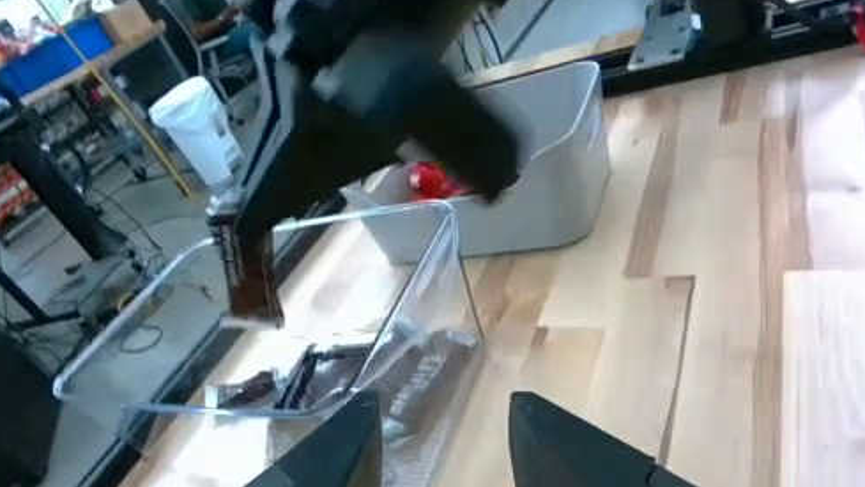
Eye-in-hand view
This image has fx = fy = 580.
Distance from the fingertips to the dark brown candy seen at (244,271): 7 in.
